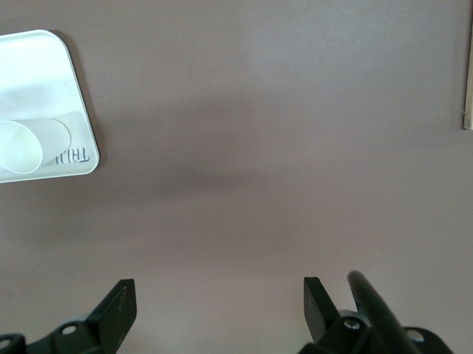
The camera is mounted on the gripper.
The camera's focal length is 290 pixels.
The fingertips would draw level with the cup after a forward move of 0.28 m.
The lateral offset of the cup from the gripper fingertips is 0.30 m to the left.
